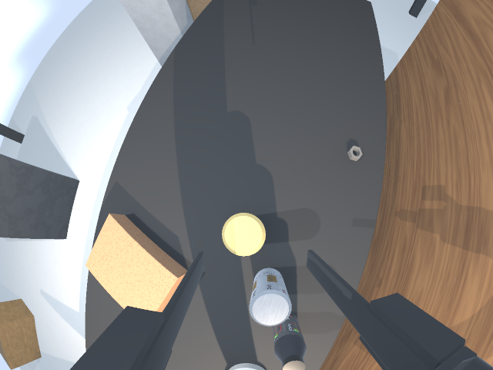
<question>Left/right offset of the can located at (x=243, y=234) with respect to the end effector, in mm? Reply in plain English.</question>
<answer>Just about 6 mm left.</answer>
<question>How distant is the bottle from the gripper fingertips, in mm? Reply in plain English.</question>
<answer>Looks like 209 mm.</answer>
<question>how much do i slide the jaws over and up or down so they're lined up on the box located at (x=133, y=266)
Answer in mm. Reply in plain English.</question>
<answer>210 mm left and 104 mm down, then it's aligned.</answer>
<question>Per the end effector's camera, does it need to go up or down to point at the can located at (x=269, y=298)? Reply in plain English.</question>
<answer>The answer is down.</answer>
